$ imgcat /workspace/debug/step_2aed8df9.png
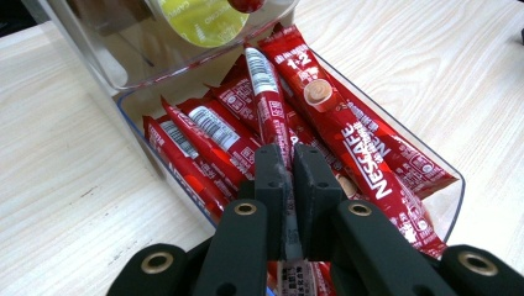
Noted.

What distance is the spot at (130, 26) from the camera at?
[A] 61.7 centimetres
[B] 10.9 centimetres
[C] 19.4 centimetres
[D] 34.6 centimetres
[B]
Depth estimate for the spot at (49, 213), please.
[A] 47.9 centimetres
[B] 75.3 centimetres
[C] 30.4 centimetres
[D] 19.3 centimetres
[D]
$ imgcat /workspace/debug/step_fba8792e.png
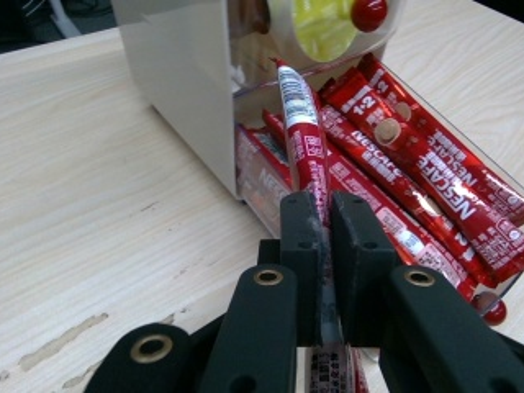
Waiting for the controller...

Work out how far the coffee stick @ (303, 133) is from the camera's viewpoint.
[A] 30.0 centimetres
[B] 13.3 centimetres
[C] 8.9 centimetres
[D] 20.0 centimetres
[B]
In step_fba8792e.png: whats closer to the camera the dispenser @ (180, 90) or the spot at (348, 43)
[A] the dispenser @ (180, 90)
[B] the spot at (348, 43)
[B]
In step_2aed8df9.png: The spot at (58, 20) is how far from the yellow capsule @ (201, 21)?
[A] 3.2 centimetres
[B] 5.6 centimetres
[B]
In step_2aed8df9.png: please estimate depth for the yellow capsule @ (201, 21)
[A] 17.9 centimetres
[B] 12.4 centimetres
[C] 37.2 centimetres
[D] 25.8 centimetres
[B]
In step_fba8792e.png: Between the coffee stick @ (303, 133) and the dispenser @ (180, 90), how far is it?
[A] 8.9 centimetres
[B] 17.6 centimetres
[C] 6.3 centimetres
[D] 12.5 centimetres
[D]
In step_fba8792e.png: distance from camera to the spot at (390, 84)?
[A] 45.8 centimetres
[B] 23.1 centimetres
[B]
